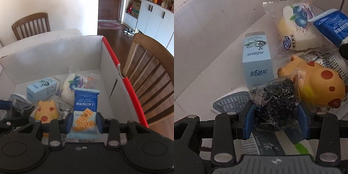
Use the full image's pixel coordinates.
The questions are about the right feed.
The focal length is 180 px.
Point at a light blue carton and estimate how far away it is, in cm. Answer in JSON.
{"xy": [256, 58], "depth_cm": 18.4}
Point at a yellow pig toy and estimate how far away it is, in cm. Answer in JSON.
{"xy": [314, 84], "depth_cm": 16.8}
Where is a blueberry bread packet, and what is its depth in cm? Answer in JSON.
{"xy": [297, 26], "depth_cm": 22.5}
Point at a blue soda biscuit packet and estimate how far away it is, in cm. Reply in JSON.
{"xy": [338, 26], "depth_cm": 20.2}
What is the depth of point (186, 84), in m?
0.22
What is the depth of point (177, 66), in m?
0.19
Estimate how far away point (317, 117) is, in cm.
10.1
